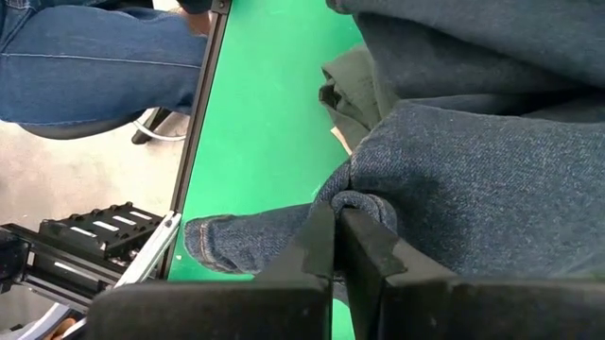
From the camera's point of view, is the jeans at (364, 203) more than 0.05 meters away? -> Yes
